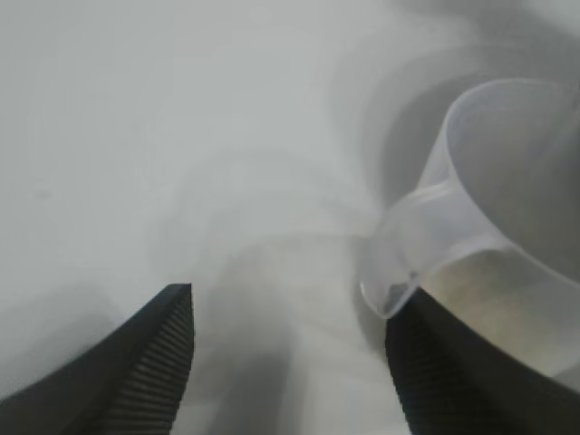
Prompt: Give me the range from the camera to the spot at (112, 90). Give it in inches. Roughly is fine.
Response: 9

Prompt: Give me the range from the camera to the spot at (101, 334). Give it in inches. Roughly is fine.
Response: 6

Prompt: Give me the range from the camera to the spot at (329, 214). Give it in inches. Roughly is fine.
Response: 8

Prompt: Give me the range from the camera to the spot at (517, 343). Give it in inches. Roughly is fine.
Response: 6

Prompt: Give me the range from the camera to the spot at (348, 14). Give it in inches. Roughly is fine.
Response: 12

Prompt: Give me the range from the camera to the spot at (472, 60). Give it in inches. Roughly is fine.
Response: 11

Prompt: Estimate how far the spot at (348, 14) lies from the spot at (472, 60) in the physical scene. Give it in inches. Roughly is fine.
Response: 3

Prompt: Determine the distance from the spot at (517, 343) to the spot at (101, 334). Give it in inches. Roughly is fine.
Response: 5

